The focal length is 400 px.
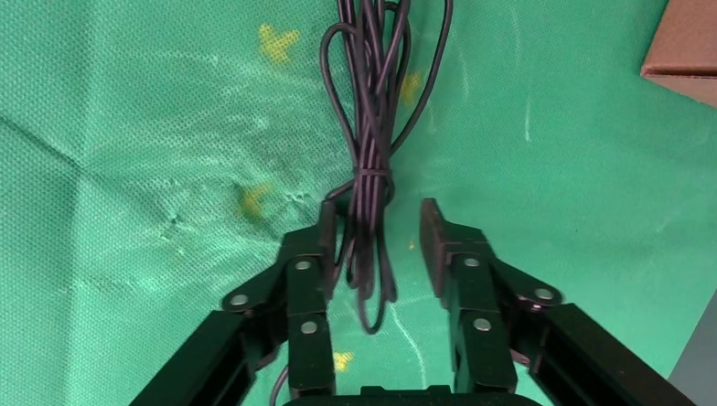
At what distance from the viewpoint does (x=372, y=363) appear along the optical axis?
0.209 metres

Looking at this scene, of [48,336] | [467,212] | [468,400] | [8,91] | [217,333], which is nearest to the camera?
[468,400]

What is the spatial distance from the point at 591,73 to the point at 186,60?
18.4 centimetres

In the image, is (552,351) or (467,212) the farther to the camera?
(467,212)

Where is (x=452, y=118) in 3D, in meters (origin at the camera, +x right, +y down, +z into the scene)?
(0.041, -0.037, 0.175)

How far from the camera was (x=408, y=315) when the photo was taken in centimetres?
20.6

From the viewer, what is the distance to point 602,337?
0.314 ft

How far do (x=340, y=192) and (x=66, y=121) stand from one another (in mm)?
97

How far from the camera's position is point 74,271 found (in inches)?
5.54

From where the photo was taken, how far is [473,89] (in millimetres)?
174

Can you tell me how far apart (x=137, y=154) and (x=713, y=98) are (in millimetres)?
281

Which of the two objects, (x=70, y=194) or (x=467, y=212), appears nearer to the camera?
(x=70, y=194)

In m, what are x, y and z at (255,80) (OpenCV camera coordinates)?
(-0.036, -0.043, 0.141)

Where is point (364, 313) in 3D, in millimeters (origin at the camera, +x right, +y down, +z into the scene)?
(3, 54, 193)

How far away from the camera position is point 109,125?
0.425 feet

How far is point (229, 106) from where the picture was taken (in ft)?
0.462

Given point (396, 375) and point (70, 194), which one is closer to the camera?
point (70, 194)

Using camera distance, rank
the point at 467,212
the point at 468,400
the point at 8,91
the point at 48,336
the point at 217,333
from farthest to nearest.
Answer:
the point at 467,212
the point at 48,336
the point at 8,91
the point at 217,333
the point at 468,400

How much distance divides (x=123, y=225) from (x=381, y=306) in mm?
114

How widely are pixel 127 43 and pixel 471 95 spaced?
132mm

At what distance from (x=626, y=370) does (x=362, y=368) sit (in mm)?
142

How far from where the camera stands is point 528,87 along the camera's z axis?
18.5cm

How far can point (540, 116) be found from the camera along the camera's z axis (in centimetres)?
19.3
